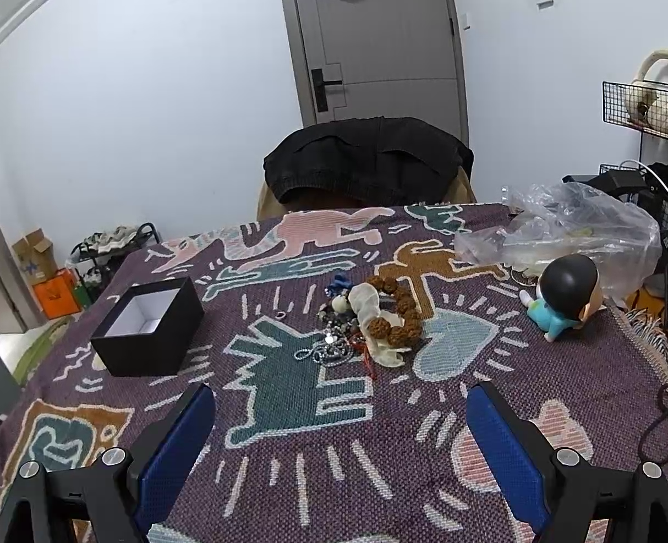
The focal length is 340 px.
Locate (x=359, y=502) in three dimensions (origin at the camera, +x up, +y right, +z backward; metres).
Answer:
(-0.157, 0.017, -0.192)

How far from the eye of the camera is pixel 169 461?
0.236ft

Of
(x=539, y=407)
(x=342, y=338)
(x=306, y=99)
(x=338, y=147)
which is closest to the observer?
(x=539, y=407)

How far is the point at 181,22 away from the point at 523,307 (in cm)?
200.7

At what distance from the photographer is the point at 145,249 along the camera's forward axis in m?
0.651

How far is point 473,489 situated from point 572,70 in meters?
1.111

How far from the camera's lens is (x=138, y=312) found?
410 millimetres

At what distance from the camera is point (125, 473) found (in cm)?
6.0

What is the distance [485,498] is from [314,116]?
1.771 meters

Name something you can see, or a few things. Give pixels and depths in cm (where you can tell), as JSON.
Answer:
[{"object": "black jacket", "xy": [367, 162], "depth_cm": 77.1}, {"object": "silver chain", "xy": [326, 352]}, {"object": "clear plastic bag", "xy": [577, 231]}, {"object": "cable", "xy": [664, 421]}, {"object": "brown bead bracelet", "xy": [403, 307]}]

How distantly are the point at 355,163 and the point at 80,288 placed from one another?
218.1 cm

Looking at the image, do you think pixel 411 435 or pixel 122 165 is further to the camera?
pixel 122 165

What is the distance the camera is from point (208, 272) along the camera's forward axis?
1.774ft

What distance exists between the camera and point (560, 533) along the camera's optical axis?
3.8 cm

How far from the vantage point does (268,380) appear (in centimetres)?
31.0

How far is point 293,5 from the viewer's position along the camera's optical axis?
1333 mm

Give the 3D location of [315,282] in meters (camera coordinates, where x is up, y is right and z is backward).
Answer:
(-0.015, -0.025, -0.457)
